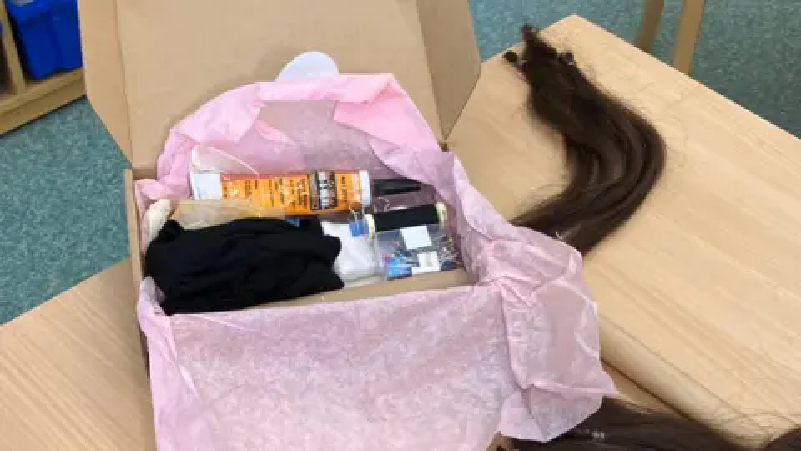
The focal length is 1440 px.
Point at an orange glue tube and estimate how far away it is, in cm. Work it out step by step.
Pixel: (299, 189)
Edges: (192, 189), (419, 189)
Size in the image = 419 − 192 = 227 px
Physical size ≈ 18.9 cm
Distance from the camera = focal length × physical size / size in the image = 1440 × 18.9 / 227 = 119.9 cm
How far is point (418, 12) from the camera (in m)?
1.309
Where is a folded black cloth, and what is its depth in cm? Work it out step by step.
Pixel: (241, 264)
Edges: (147, 269), (336, 258)
Size in the image = √((336 − 147)² + (269 − 258)²) = 189 px
Physical size ≈ 14.6 cm
Distance from the camera = focal length × physical size / size in the image = 1440 × 14.6 / 189 = 111.2 cm
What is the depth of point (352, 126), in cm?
123.9
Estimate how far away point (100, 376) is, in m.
1.135
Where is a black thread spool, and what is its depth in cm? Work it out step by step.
Pixel: (406, 217)
Edges: (366, 224), (446, 211)
Size in the image = √((446 − 366)² + (224 − 211)²) = 81 px
Physical size ≈ 6.6 cm
Distance from the camera = focal length × physical size / size in the image = 1440 × 6.6 / 81 = 117.3 cm
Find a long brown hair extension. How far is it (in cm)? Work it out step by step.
Pixel: (589, 149)
Edges: (529, 27), (613, 231)
Size in the image = √((613 − 529)² + (231 − 27)²) = 221 px
Physical size ≈ 20.1 cm
Distance from the camera = focal length × physical size / size in the image = 1440 × 20.1 / 221 = 131.0 cm
